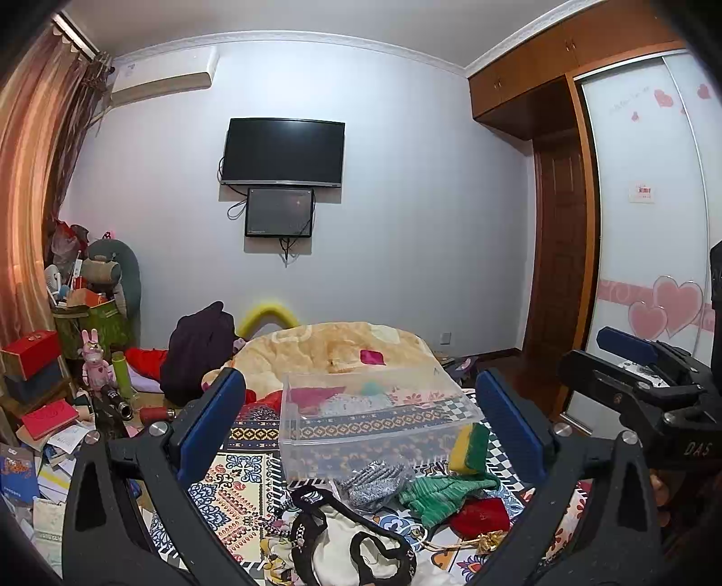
Query: Find the distance between the surface at column 177, row 206 and the camera.
Result: 4.6 feet
Query: Measure the straight-line distance from the surface at column 518, row 162 to the surface at column 177, row 206.
Result: 8.9 feet
Query: Along the viewing direction, how far away is the surface at column 211, row 79?
Result: 4.1 feet
Query: how far is the surface at column 564, row 286 from the surface at column 180, row 133 in real life
Result: 9.9 feet
Query: How far from the camera would you say the surface at column 152, row 332 is?
Result: 4.7 feet
Query: At what distance from the camera does the surface at column 180, row 133 appear?
Result: 4.2 feet
Query: I want to know how far the surface at column 518, row 162 is from the camera.
Result: 6.7 feet
